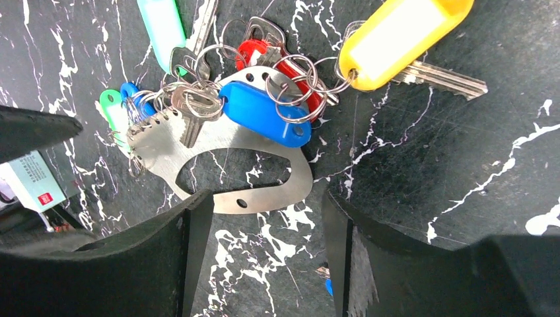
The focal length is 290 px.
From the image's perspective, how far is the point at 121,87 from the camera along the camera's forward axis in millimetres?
198

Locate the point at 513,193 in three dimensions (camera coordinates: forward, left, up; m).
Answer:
(0.107, -0.088, -0.012)

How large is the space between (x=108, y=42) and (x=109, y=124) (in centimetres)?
7.3

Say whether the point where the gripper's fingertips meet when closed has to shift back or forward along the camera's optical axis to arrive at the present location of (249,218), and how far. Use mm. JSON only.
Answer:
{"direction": "forward", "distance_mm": 46}

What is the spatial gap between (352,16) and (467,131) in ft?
0.199

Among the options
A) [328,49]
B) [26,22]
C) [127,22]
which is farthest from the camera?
[26,22]

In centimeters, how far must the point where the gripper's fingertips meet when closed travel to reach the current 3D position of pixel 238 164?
3.6

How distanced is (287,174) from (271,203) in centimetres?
2.7

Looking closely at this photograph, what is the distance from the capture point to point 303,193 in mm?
160

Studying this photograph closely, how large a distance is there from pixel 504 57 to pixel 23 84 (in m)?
0.384

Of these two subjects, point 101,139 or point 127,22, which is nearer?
point 127,22

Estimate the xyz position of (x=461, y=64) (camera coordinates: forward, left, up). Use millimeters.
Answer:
(97, -62, 33)

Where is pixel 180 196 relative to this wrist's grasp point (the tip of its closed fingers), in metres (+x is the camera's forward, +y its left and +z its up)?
(0.069, 0.069, -0.009)

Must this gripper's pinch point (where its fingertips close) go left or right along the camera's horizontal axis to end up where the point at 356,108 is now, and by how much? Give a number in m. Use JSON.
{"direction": "right", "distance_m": 0.040}

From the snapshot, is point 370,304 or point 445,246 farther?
point 445,246

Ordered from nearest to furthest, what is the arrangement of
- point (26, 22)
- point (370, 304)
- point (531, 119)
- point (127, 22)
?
1. point (370, 304)
2. point (531, 119)
3. point (127, 22)
4. point (26, 22)

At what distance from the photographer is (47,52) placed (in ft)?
0.758

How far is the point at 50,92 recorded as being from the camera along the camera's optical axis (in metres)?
0.261

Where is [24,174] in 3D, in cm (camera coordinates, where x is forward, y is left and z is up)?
(33.8, 30.6, -1.6)

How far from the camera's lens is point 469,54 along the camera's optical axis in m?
0.095

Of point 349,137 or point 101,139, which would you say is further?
point 101,139

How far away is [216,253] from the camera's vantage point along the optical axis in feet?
0.789

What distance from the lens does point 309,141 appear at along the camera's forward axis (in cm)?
14.3

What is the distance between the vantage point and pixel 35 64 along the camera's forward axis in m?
0.251

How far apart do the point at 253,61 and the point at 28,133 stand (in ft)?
0.505

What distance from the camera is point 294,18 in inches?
4.67
